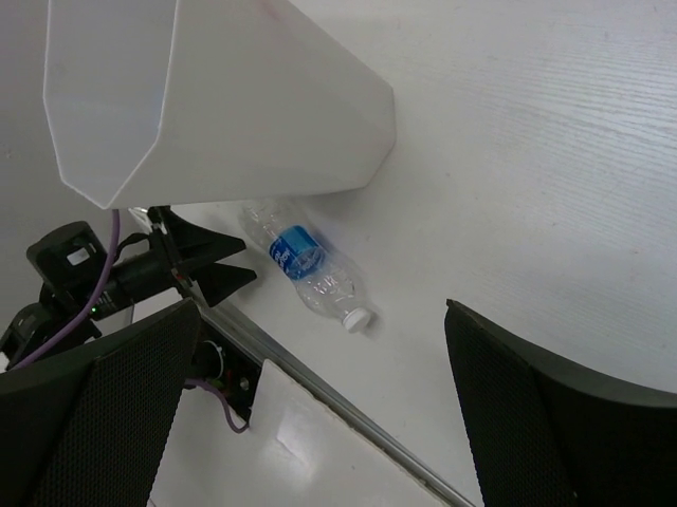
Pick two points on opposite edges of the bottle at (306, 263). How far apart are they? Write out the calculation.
Physical size ≈ 5.7 cm
Opposite edges: (289, 278), (324, 249)
Size in the image = √((324 - 289)² + (278 - 249)²) = 45 px
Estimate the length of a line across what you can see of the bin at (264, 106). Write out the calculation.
Physical size ≈ 34.0 cm
Opposite edges: (43, 105), (394, 105)
Size in the image = 394 - 43 = 351 px
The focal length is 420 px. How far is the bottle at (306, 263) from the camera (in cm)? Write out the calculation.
Distance = focal length · physical size / size in the image = 420 · 5.7 / 45 = 53.2 cm
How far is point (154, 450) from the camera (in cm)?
11.5
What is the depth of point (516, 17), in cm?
38.6
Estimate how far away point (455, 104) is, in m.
0.427
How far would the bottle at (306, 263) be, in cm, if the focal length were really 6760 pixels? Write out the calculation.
Distance = focal length · physical size / size in the image = 6760 · 5.7 / 45 = 856.3 cm
